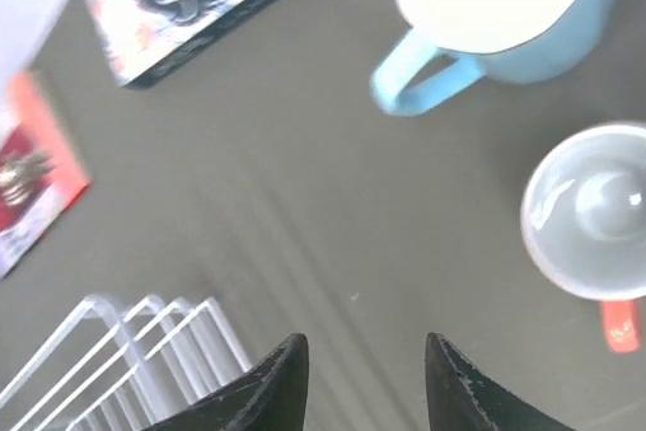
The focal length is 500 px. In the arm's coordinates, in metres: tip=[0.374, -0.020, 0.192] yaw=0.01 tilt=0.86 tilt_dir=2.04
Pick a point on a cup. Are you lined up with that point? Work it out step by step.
Cup: pixel (614, 214)
Spot straight below the gripper: (502, 275)
Offset right in the picture ≈ 0.061 m
Offset up in the picture ≈ 0.038 m
Picture right, in the arm's axes = (cos(yaw), sin(yaw)) = (cos(0.01), sin(0.01)) = (1.000, 0.010)
Picture up, in the arm's axes = (-sin(yaw), cos(yaw)) = (-0.010, 1.000)
Move = offset right * picture right + offset up * picture up = 0.061 * (1.000, 0.010) + 0.038 * (-0.010, 1.000) = (0.061, 0.039) m
Goal = tip + move = (0.374, -0.020) + (0.061, 0.039) = (0.435, 0.019) m
Distance to move = sqrt(0.061^2 + 0.039^2) = 0.072 m
Lined up (within 0.02 m)? 0.072 >= 0.02, so no
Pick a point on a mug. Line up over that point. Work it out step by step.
Mug: pixel (506, 4)
Spot straight below the gripper: (502, 275)
Offset right in the picture ≈ 0.023 m
Offset up in the picture ≈ 0.114 m
Picture right, in the arm's axes = (cos(yaw), sin(yaw)) = (cos(0.01), sin(0.01)) = (1.000, 0.010)
Picture up, in the arm's axes = (-sin(yaw), cos(yaw)) = (-0.010, 1.000)
Move = offset right * picture right + offset up * picture up = 0.023 * (1.000, 0.010) + 0.114 * (-0.010, 1.000) = (0.022, 0.114) m
Goal = tip + move = (0.374, -0.020) + (0.022, 0.114) = (0.396, 0.094) m
Distance to move = sqrt(0.022^2 + 0.114^2) = 0.116 m
Already lined up (within 0.02 m)? 0.116 >= 0.02, so no
